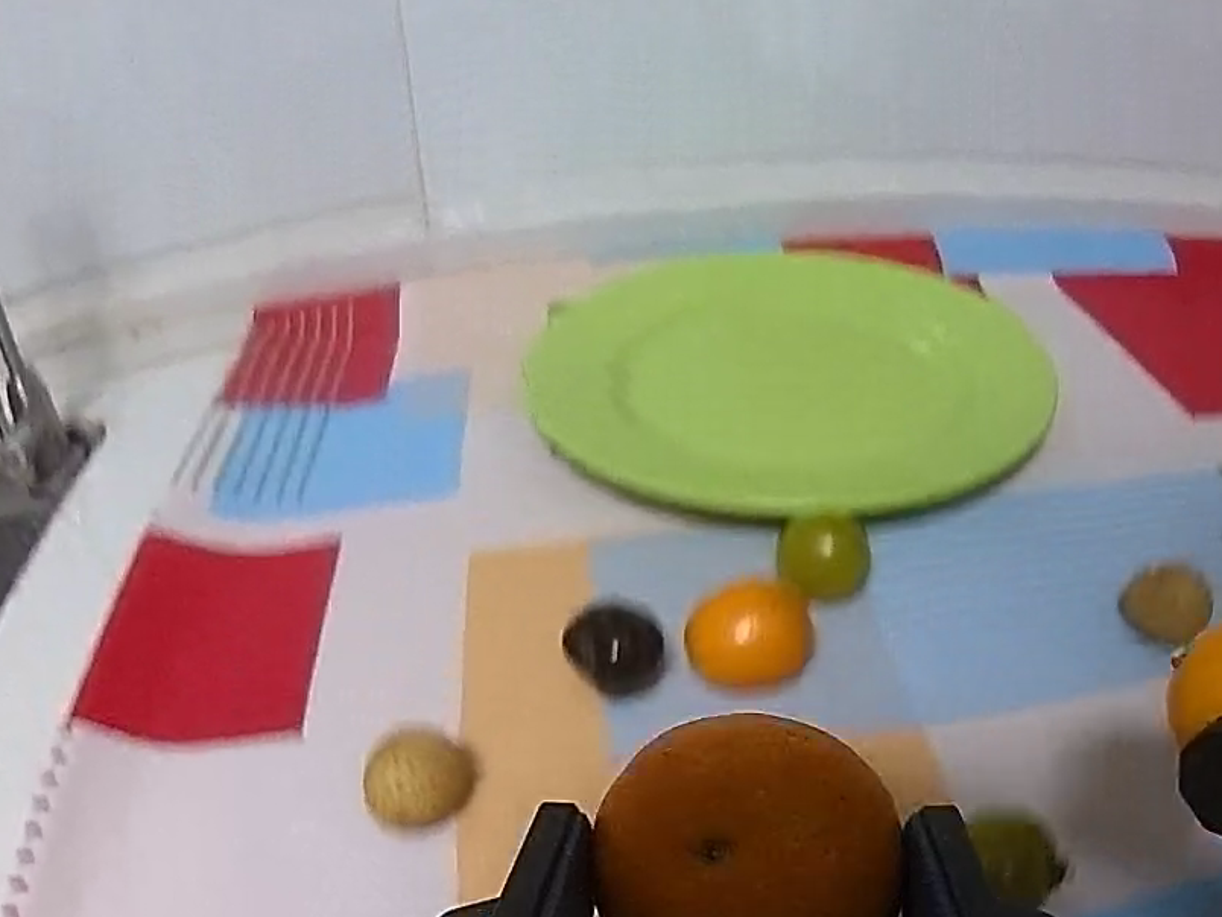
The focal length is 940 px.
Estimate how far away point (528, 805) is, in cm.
23.2
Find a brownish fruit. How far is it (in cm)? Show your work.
Position in the image: (743, 832)
Endpoints: (596, 868), (899, 868)
Span in pixels = 899 - 596 = 303 px
Physical span ≈ 3.8 cm
Distance = focal length × physical span / span in pixels = 940 × 3.8 / 303 = 11.8 cm
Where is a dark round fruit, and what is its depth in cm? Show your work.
Position in the image: (617, 647)
Endpoints: (582, 611), (654, 683)
Span in pixels = √((654 - 582)² + (683 - 611)²) = 102 px
Physical span ≈ 2.8 cm
Distance = focal length × physical span / span in pixels = 940 × 2.8 / 102 = 25.8 cm
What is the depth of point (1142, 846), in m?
0.218
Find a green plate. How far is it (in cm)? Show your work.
Position in the image: (753, 385)
Endpoints: (525, 392), (1055, 378)
Span in pixels = √((1055 - 525)² + (392 - 378)²) = 530 px
Physical span ≈ 21.3 cm
Distance = focal length × physical span / span in pixels = 940 × 21.3 / 530 = 37.8 cm
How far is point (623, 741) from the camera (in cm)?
24.8
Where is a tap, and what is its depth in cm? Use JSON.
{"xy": [26, 420], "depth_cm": 36.1}
